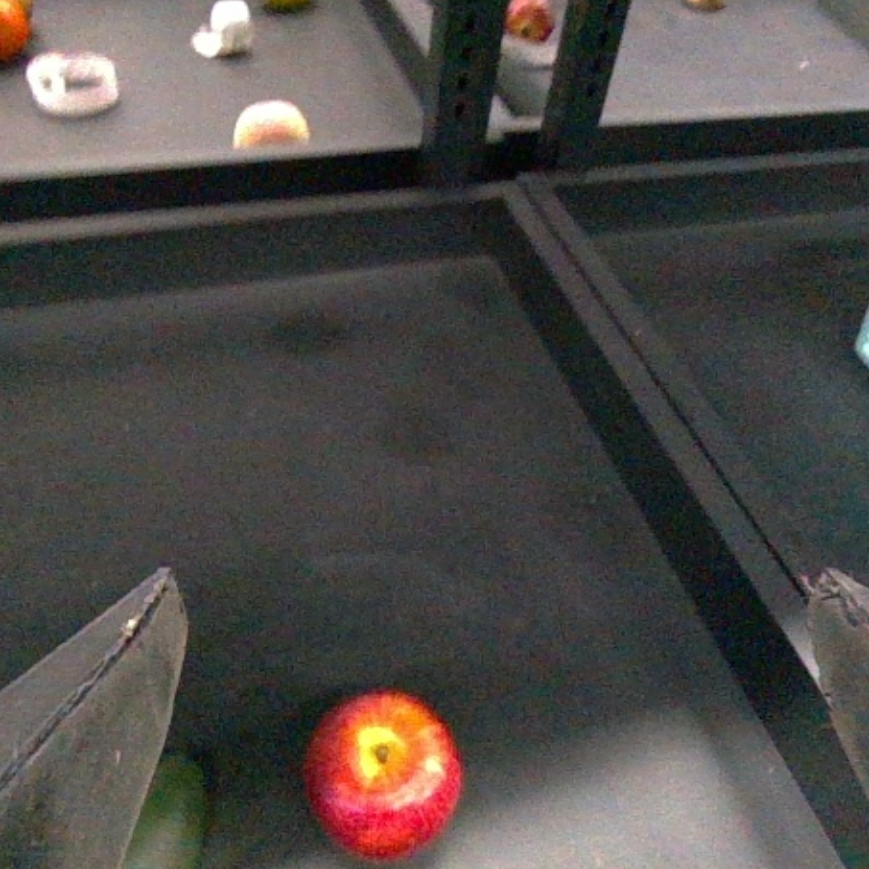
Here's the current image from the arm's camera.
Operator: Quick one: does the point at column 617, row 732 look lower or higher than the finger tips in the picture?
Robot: The point at column 617, row 732 is lower in the picture.
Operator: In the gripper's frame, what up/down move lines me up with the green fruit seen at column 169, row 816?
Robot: It's 27.1 centimeters down in the gripper's frame.
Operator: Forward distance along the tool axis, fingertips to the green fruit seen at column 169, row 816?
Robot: 13.8 centimeters forward.
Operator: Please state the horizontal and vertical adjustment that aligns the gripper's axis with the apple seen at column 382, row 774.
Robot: Move 2.6 centimeters left and 26.4 centimeters down.
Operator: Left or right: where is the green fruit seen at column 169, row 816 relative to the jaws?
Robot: That's left.
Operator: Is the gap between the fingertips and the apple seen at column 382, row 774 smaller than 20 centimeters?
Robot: no
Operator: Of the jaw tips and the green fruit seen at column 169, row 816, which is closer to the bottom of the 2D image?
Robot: The green fruit seen at column 169, row 816 is nearer the bottom of the 2D image than the jaw tips.
